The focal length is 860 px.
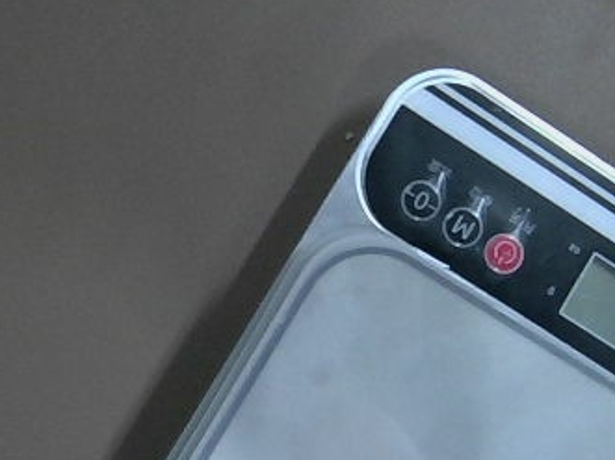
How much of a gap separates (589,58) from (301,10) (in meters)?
0.093

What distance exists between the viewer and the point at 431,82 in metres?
0.252

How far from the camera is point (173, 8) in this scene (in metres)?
0.260

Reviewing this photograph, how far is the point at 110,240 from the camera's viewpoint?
0.256m

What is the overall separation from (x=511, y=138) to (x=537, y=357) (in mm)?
63

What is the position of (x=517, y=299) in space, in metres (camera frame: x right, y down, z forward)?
(0.061, 0.020, 0.254)

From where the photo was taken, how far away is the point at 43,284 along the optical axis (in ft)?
0.828

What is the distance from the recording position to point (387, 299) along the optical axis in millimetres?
233

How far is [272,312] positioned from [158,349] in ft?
0.152

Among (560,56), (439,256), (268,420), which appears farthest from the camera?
(560,56)

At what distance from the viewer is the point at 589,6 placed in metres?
0.282

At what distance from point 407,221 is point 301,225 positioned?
0.113 ft

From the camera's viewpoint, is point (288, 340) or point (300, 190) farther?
point (300, 190)

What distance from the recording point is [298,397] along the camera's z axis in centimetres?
22.8

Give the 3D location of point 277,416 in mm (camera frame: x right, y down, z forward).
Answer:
(-8, 50, 227)

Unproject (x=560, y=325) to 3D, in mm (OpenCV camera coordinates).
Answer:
(74, 28, 257)

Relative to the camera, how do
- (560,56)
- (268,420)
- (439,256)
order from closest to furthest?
(268,420) < (439,256) < (560,56)

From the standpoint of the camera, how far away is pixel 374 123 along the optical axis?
249 mm

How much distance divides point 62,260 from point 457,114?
12.3 centimetres

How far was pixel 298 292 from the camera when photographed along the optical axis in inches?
9.01

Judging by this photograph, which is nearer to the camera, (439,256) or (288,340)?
(288,340)

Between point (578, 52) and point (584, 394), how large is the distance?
0.109 m
